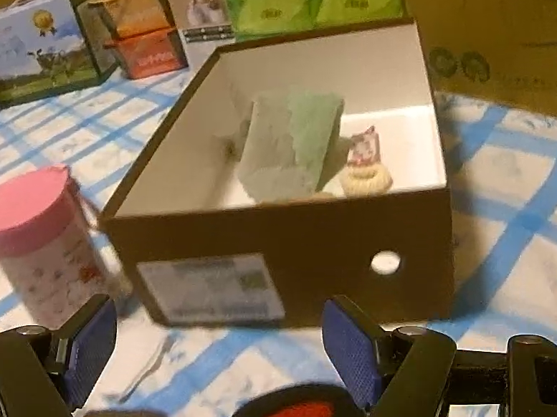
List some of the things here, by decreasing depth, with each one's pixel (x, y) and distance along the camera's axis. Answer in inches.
light green cloth: [291, 135], 21.6 in
large cardboard box: [181, 225], 14.3 in

